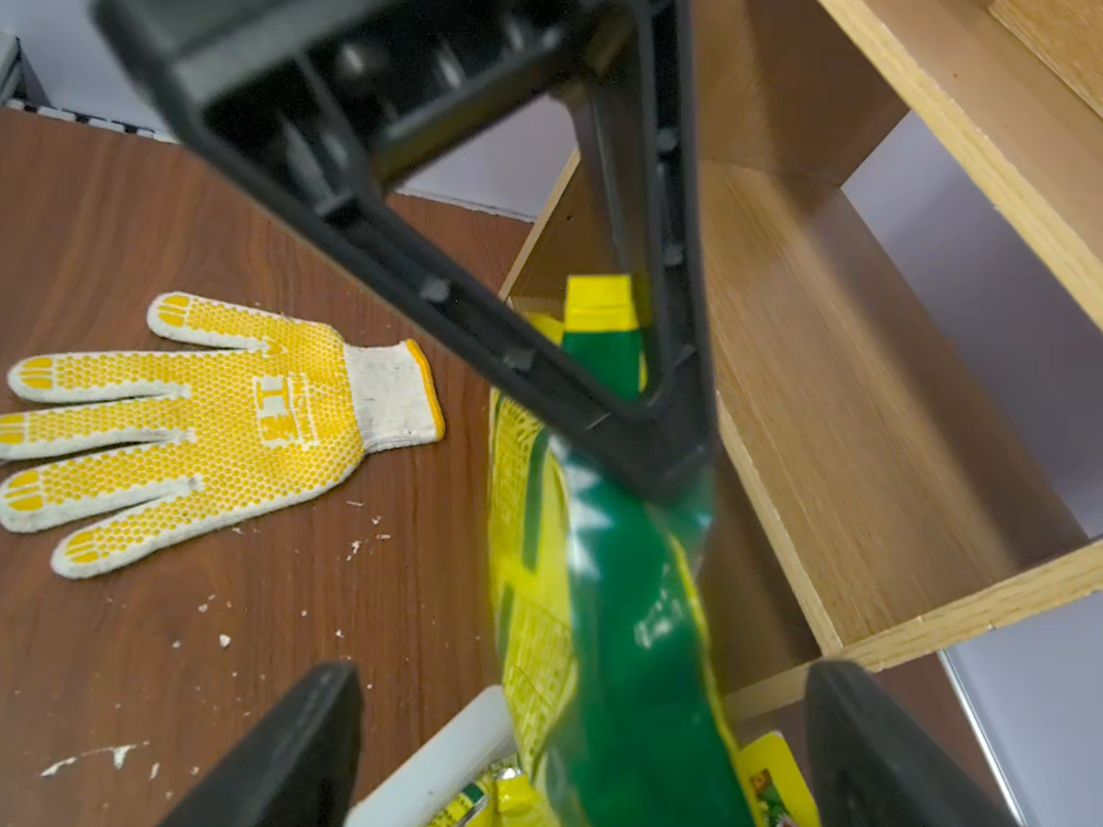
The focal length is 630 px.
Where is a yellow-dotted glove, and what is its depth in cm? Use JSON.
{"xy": [256, 423], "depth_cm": 39.1}
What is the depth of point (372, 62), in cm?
7.9
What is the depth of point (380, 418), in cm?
43.3
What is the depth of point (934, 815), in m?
0.06
